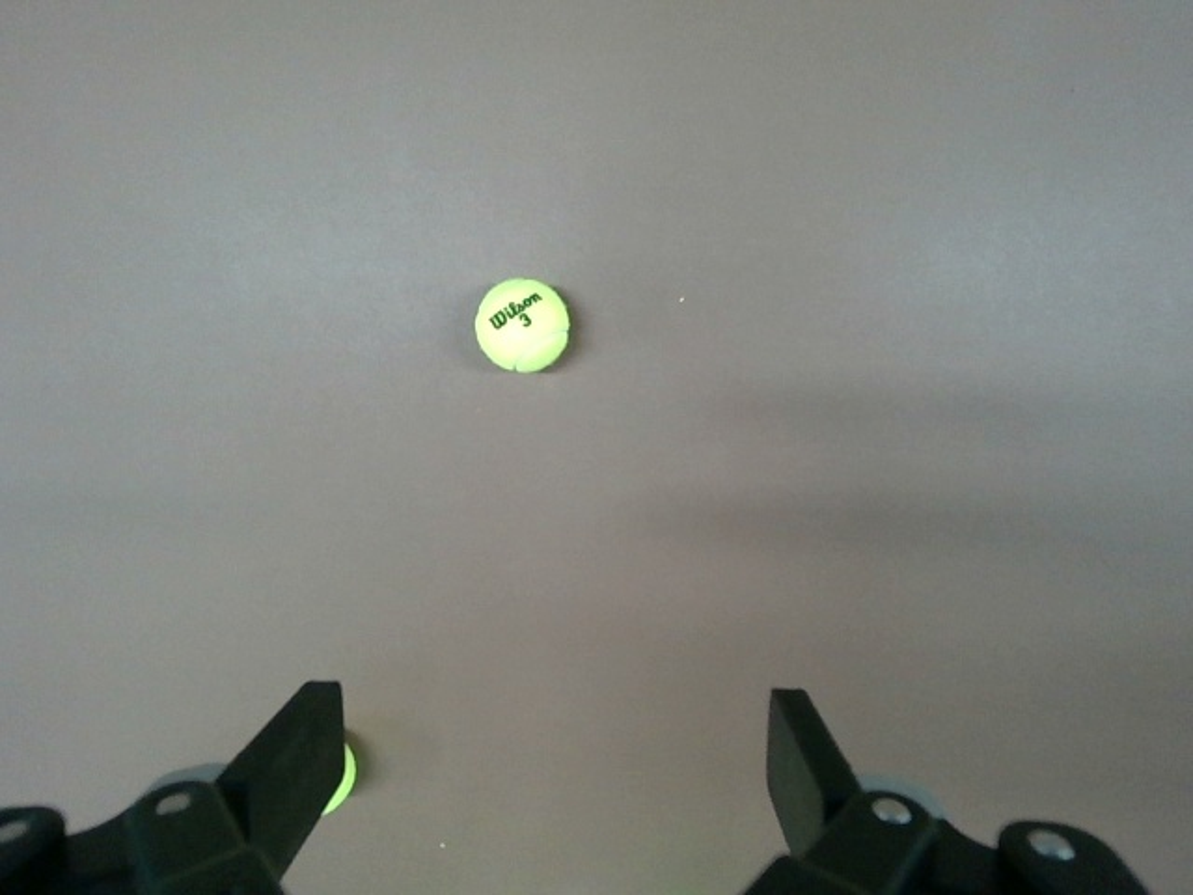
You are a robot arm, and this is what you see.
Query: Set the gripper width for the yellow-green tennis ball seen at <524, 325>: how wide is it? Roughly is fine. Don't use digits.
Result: sixty-seven millimetres
